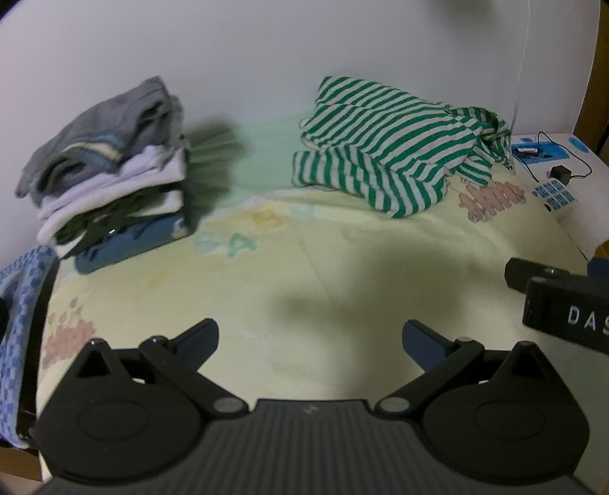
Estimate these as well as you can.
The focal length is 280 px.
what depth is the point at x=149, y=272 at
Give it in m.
0.307
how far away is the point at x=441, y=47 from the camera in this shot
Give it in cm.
42.1
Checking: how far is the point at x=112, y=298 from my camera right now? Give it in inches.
11.3
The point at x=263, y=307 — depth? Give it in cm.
26.0
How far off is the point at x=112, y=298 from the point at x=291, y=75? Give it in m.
0.456
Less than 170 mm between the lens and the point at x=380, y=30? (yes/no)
No
